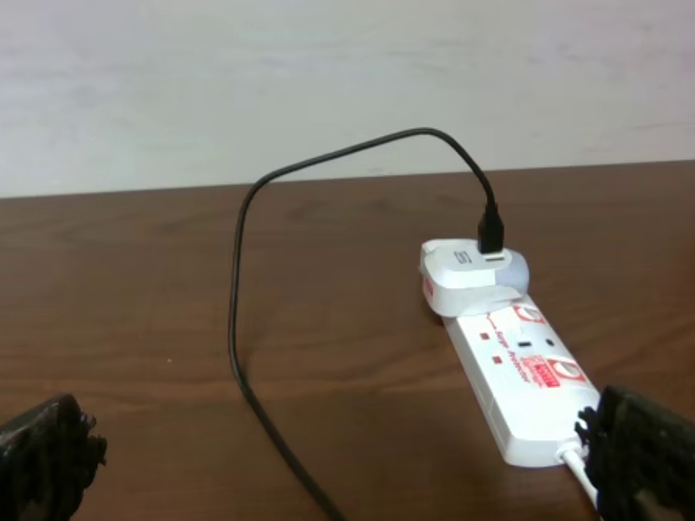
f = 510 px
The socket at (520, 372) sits thirty centimetres from the camera.
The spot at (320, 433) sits twenty-nine centimetres from the camera.
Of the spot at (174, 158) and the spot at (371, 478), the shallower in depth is the spot at (371, 478).
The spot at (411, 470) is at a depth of twenty-seven centimetres.
